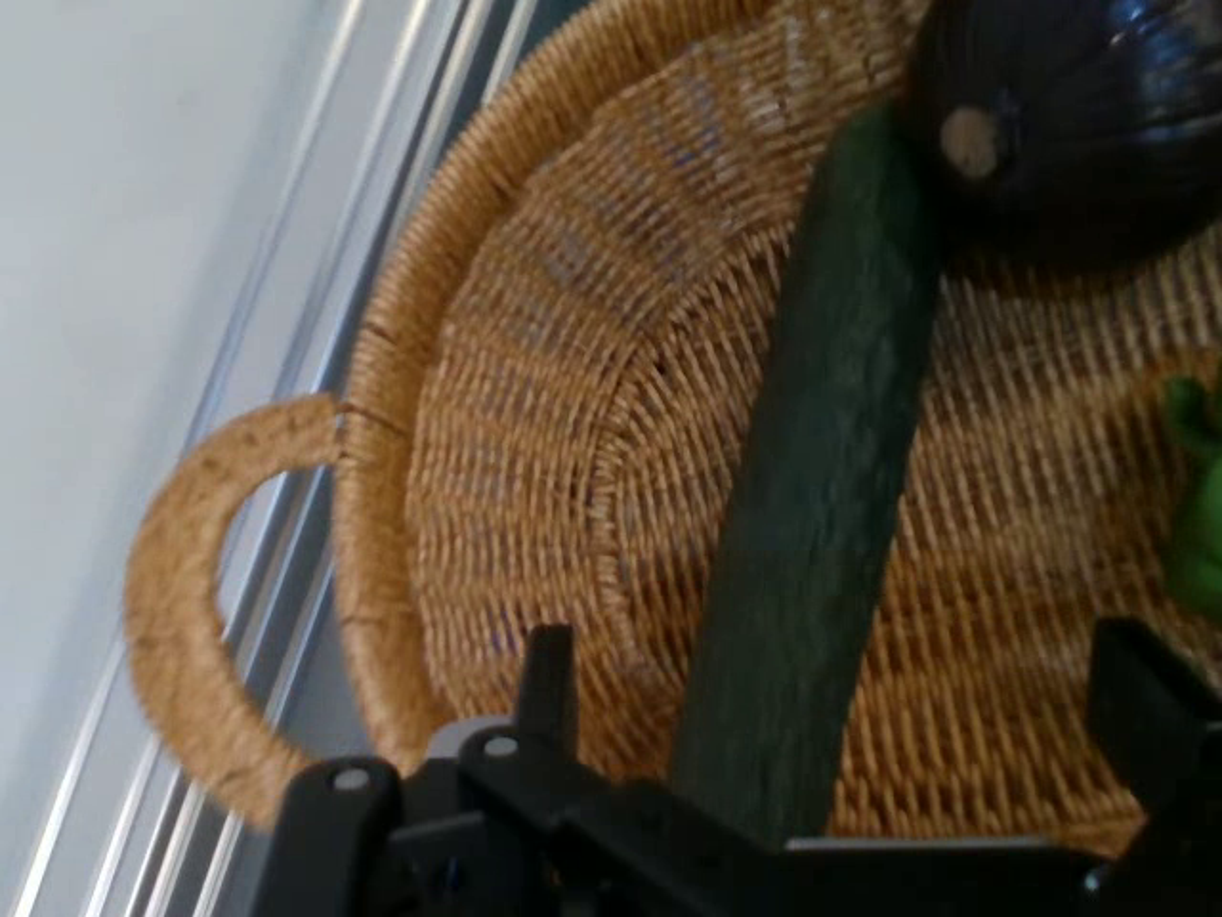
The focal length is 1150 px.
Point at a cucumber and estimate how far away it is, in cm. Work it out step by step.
Location: (808, 530)
Edge pixels: (744, 456), (900, 492)
Size in the image = sqrt((900 - 744)^2 + (492 - 456)^2) = 160 px
True size: about 3.8 cm
Distance = focal length * true size / size in the image = 1150 * 3.8 / 160 = 27.3 cm
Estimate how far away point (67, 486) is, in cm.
41.2
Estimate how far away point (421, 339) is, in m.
0.308
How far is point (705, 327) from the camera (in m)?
0.334
